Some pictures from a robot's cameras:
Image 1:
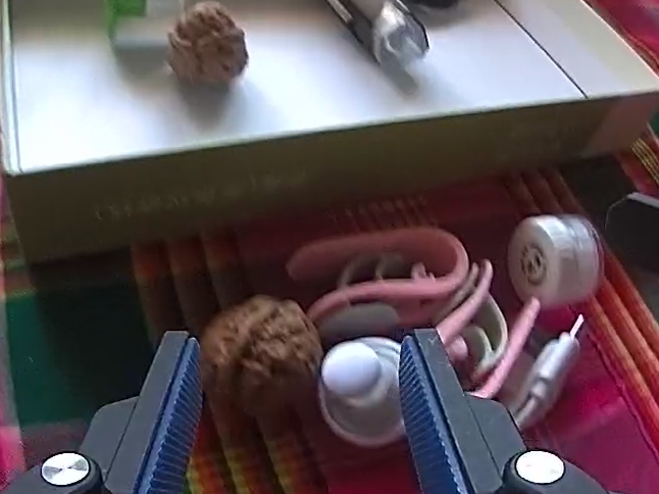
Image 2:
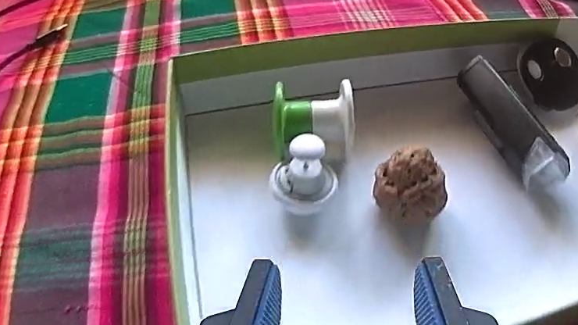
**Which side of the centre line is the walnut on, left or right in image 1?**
left

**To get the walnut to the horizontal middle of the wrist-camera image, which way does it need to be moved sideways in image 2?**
left

